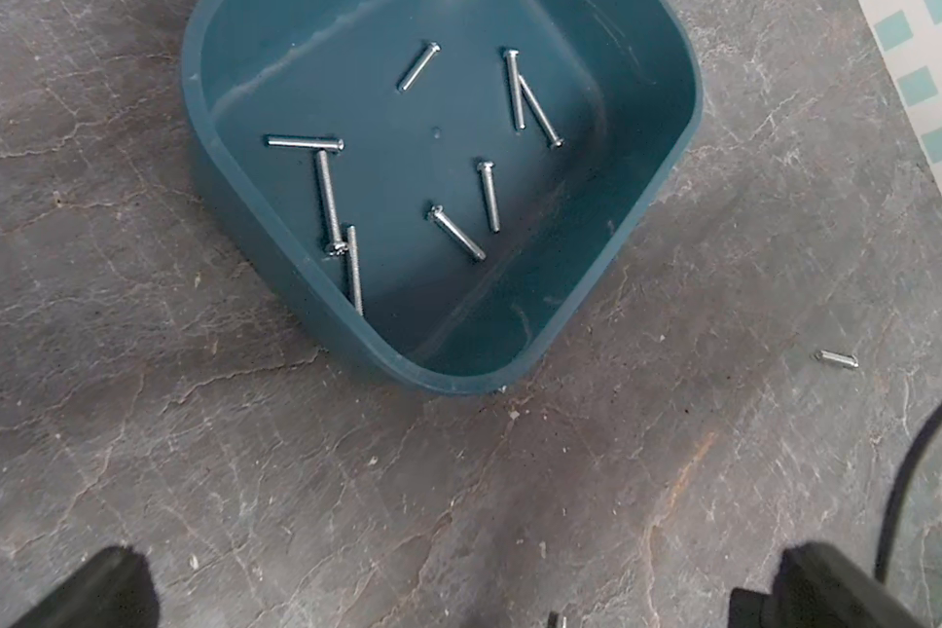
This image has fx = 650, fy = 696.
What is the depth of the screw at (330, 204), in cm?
26.7
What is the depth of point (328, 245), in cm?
26.9
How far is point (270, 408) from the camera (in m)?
0.246
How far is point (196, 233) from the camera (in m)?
0.250
